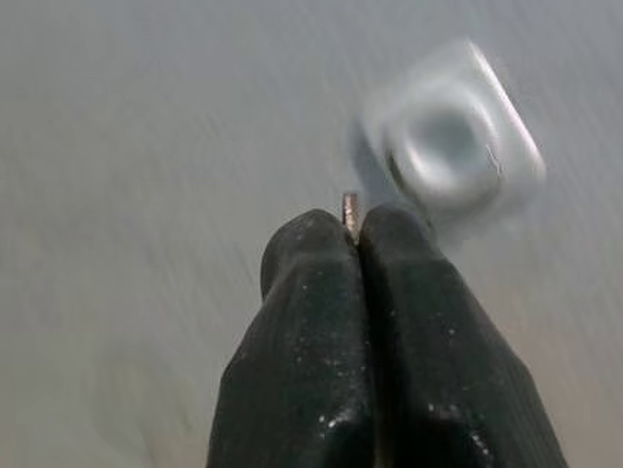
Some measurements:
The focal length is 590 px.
Query: Find the depth of point (541, 87).
Result: 5.9 inches
Query: The hook at (452, 145) — depth?
Result: 6.4 inches
Query: How far is the hook at (452, 145) from point (117, 273)?
Result: 5.9 inches
Query: Depth estimate for the grey wall at (152, 42), please.
Result: 8.2 inches
Query: Does the camera see point (155, 236) from a shorter distance than point (413, 230)? Return a boolean.
Result: false
